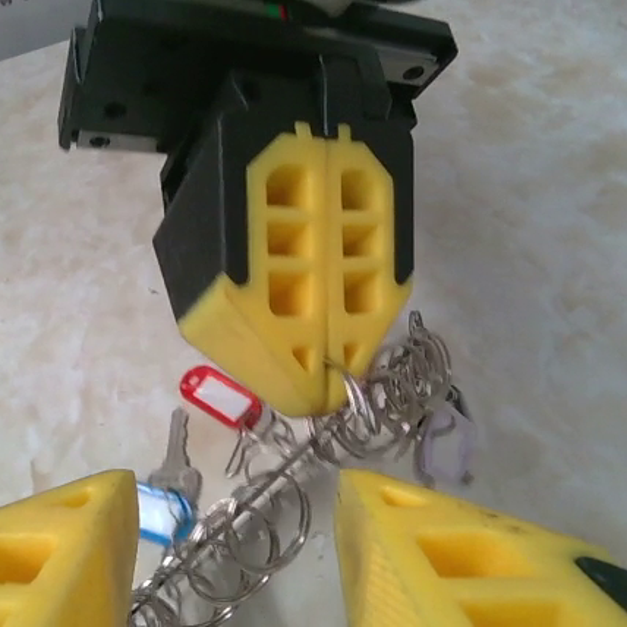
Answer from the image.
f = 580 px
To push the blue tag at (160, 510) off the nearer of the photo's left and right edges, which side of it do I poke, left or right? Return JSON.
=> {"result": "right"}
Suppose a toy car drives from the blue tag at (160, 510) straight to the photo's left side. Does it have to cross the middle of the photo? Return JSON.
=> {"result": "no"}
